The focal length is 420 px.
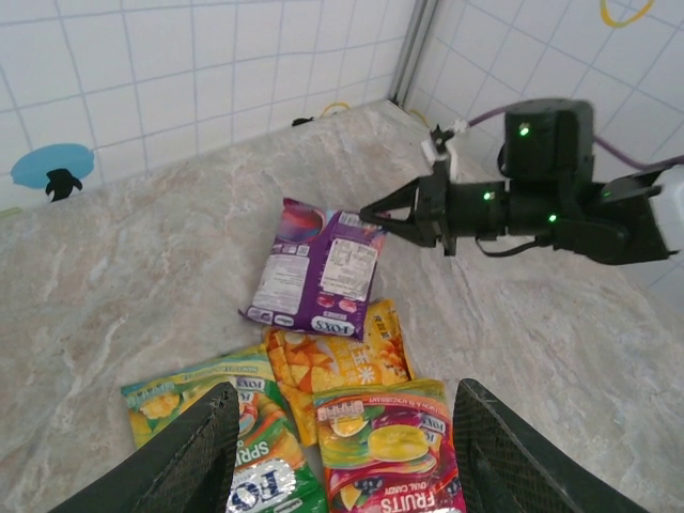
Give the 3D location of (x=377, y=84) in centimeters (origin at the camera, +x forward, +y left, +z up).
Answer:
(82.4, -7.3, 34.2)

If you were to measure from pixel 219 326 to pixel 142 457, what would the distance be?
395mm

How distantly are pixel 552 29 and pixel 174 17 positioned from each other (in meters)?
0.540

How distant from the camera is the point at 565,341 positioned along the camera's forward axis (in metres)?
0.522

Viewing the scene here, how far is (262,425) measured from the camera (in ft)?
1.182

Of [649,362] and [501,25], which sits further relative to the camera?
[501,25]

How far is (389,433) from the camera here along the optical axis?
1.215ft

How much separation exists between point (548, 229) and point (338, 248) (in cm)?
20.5

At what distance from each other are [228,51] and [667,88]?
23.42 inches

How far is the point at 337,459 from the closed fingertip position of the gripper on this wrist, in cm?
29.6

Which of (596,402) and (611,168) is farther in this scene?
(611,168)

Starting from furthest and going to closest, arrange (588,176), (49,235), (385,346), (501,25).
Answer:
(501,25) → (49,235) → (385,346) → (588,176)

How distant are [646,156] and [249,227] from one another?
0.581 m

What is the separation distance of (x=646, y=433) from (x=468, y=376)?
20.8 centimetres

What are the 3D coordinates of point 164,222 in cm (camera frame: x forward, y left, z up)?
(51.6, 21.9, 4.4)

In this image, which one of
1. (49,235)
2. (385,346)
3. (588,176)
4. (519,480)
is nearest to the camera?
(519,480)

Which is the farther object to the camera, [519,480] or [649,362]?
[649,362]

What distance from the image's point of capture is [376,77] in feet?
2.653

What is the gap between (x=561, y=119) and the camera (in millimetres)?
326

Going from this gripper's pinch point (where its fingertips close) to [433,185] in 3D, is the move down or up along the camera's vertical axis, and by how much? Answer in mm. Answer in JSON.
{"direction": "up", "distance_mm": 105}

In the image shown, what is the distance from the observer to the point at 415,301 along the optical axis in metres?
0.515

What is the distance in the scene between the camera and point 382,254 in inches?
21.87

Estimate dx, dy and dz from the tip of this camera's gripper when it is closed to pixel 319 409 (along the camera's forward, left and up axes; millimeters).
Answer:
(283, 21, -104)

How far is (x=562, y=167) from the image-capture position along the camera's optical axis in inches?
13.35

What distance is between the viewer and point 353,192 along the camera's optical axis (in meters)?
0.624

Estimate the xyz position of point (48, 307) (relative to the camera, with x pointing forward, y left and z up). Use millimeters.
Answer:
(418, 295, -49)

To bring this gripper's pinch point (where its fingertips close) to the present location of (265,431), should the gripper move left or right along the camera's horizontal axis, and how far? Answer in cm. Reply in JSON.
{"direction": "left", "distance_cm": 6.6}
